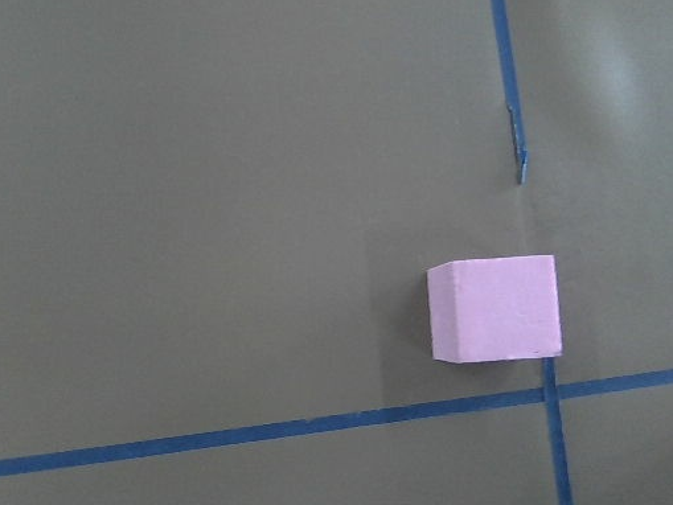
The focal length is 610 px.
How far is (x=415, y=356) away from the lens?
411mm

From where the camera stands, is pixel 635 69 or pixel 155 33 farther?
pixel 635 69

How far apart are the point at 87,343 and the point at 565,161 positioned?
1.139 feet

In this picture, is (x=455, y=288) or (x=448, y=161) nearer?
(x=455, y=288)

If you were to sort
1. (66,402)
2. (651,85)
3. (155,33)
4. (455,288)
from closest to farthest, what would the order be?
(455,288), (66,402), (155,33), (651,85)

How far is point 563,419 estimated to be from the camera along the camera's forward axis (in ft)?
1.365

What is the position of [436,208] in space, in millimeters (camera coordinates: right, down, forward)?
(69, -30, 426)

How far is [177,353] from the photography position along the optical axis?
393mm

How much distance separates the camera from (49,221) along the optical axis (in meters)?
0.395

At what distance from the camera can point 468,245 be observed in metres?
0.425

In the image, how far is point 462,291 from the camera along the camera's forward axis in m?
0.358

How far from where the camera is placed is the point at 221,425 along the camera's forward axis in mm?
390

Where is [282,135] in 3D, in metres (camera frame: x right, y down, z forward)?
(-0.037, -0.079, 0.420)

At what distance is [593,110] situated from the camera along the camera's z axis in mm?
448

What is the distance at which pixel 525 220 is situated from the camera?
432 millimetres

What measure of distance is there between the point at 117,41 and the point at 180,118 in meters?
0.067

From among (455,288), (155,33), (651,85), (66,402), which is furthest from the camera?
(651,85)

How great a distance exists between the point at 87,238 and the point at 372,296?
0.623ft

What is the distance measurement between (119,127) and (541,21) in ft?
1.008

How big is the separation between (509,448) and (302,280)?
0.588 feet

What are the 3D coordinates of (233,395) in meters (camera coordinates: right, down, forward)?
(-0.067, 0.093, 0.393)

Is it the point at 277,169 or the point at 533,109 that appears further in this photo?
the point at 533,109

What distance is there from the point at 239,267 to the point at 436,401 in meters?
0.159
